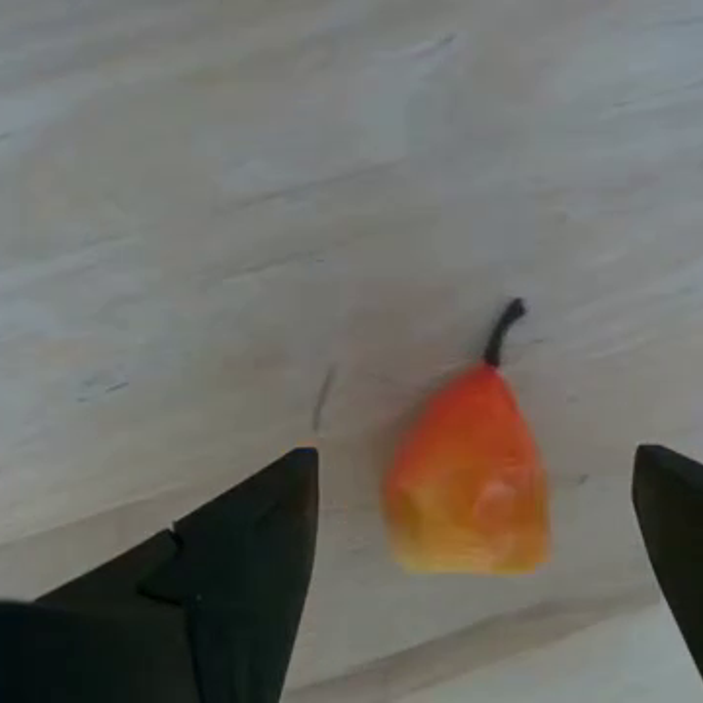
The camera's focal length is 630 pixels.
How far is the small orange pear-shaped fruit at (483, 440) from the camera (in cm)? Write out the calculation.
Actual size ≈ 2.3 cm
Opposite edges: (400, 451), (530, 435)
Size in the image = √((530 − 400)² + (451 − 435)²) = 131 px
Distance = focal length × actual size / size in the image = 630 × 2.3 / 131 = 11.1 cm
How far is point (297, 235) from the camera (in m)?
0.118
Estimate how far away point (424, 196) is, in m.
0.121
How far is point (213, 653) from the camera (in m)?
0.065
